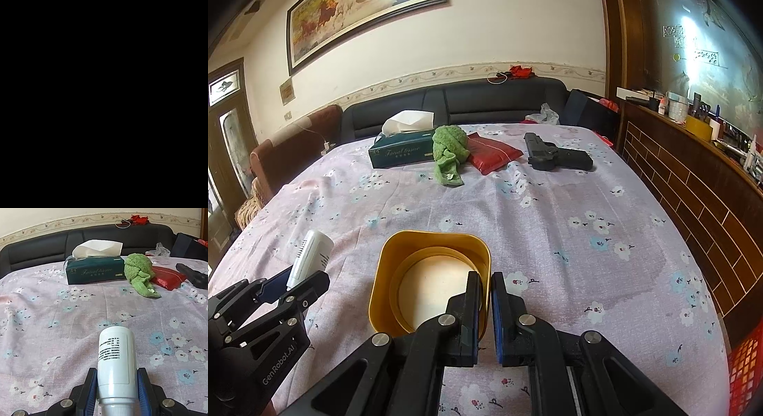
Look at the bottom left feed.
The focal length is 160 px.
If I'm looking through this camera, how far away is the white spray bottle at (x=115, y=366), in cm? About 10.3 cm.
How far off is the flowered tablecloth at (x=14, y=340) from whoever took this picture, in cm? I'd say 23.7 cm.
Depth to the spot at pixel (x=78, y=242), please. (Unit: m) 1.350 m.
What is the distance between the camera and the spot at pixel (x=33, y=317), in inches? 11.5 in or so.
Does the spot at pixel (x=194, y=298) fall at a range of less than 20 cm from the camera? no
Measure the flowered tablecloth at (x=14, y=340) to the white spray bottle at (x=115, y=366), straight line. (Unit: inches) Straight line: 8.2 in.
